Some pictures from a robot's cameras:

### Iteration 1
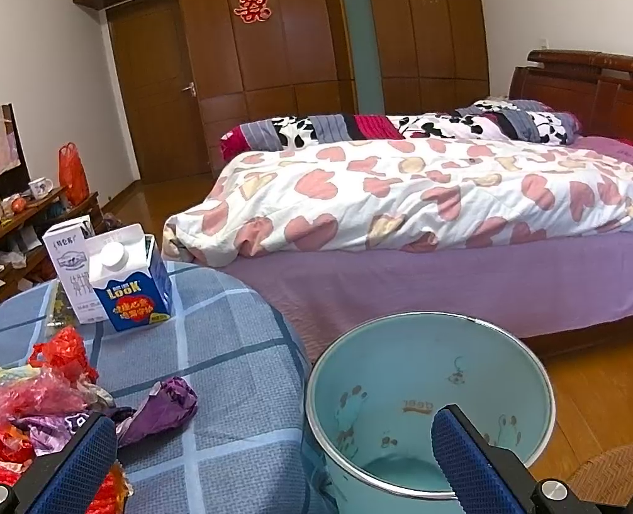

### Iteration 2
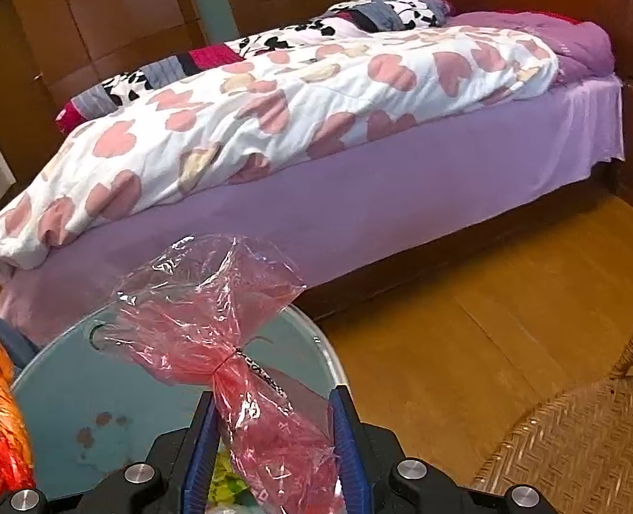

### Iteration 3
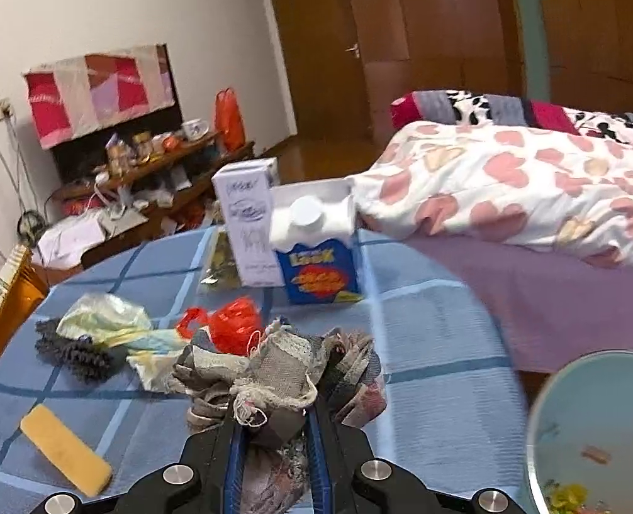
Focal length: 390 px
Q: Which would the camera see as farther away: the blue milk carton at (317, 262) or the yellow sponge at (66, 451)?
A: The blue milk carton is deeper.
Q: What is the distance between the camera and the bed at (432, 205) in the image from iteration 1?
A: Its depth is about 85.1 centimetres.
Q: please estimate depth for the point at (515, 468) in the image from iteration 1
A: 7.2 centimetres from the camera.
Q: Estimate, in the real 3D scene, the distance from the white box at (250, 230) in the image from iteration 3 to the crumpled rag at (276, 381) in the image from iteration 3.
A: About 28.8 centimetres.
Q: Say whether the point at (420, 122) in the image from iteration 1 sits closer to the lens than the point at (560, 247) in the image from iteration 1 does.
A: no
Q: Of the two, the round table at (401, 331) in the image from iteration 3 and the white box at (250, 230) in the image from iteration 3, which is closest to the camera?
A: the round table
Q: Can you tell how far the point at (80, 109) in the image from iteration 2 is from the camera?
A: Depth: 127.4 centimetres.
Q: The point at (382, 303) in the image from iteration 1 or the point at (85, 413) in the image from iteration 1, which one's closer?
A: Pretty sure it's the point at (85, 413) in the image from iteration 1.
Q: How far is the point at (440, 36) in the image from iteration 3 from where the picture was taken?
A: Estimated at 268.5 centimetres.
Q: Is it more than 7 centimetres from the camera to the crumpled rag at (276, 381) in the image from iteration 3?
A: yes
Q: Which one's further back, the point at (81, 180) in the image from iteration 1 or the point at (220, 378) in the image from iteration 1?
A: The point at (81, 180) in the image from iteration 1 is further.
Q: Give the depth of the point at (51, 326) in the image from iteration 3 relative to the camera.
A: Roughly 33.4 centimetres from the viewpoint.
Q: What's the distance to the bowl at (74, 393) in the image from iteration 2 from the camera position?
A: Looks like 22.1 centimetres.
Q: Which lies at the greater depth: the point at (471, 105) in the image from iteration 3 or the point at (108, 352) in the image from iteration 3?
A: The point at (471, 105) in the image from iteration 3.
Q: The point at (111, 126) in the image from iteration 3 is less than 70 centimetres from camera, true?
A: no
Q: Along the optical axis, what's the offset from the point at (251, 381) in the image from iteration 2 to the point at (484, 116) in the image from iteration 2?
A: The point at (484, 116) in the image from iteration 2 is 70.5 centimetres farther back.
